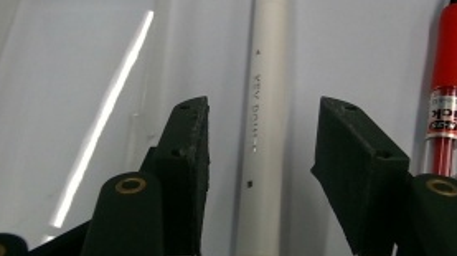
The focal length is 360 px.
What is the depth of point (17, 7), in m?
0.159
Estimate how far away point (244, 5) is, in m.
0.154
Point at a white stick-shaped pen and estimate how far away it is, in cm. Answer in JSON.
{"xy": [263, 94], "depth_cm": 12.5}
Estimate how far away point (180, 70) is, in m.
0.141
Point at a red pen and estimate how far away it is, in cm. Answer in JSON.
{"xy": [451, 70], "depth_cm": 12.4}
